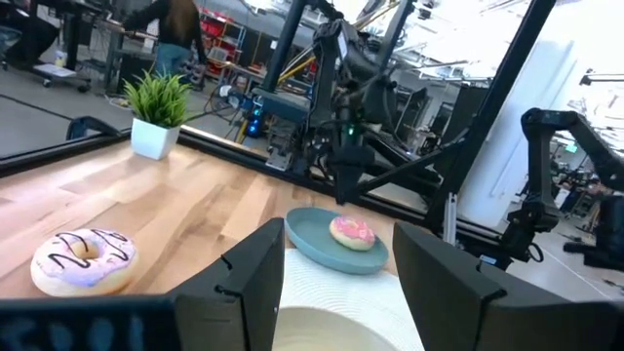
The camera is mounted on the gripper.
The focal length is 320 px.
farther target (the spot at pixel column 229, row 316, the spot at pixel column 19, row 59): The spot at pixel column 19, row 59.
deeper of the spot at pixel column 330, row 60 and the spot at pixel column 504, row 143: The spot at pixel column 504, row 143.
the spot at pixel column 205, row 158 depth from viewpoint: 71.4 centimetres.
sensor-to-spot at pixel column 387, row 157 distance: 126.5 centimetres.
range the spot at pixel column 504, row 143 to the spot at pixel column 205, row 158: 368.6 centimetres.
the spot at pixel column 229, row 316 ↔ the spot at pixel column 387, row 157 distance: 125.6 centimetres.
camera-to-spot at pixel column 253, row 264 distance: 7.1 centimetres.
